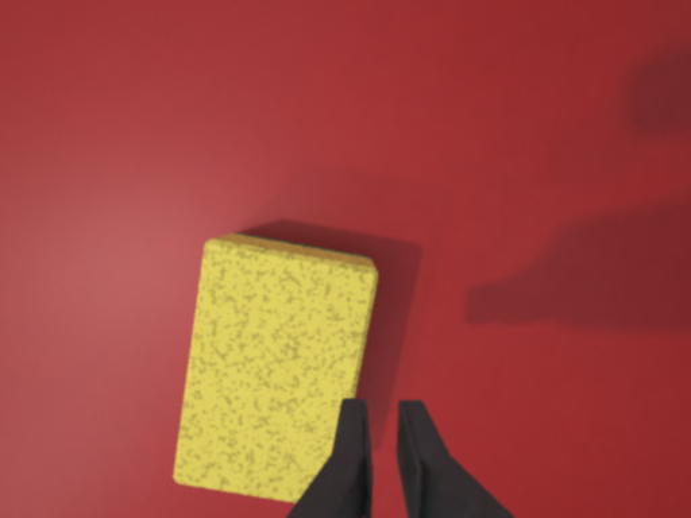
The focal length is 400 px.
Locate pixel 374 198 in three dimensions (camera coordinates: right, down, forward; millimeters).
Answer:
(14, -30, 199)

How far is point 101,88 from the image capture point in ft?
0.629

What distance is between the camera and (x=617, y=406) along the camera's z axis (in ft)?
0.704

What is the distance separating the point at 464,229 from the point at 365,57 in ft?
0.314

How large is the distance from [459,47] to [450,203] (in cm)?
7.2

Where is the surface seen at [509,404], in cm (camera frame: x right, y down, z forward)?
(8.7, 7.7, 21.4)

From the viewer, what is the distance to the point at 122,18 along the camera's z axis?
0.187 m

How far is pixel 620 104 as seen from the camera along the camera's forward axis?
193 mm

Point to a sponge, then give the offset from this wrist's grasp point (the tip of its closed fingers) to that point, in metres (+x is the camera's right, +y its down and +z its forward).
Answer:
[270,363], offset (-0.042, -0.006, 0.051)

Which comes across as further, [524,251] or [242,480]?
[524,251]

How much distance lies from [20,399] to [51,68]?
17.0cm

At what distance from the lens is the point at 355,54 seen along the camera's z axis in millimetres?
190

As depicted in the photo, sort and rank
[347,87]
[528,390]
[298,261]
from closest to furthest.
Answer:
[298,261], [347,87], [528,390]

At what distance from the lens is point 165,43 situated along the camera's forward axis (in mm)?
189

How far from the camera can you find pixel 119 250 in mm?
203

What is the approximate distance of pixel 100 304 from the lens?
8.13 inches

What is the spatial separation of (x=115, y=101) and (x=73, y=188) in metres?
0.047

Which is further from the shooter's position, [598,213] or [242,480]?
[598,213]
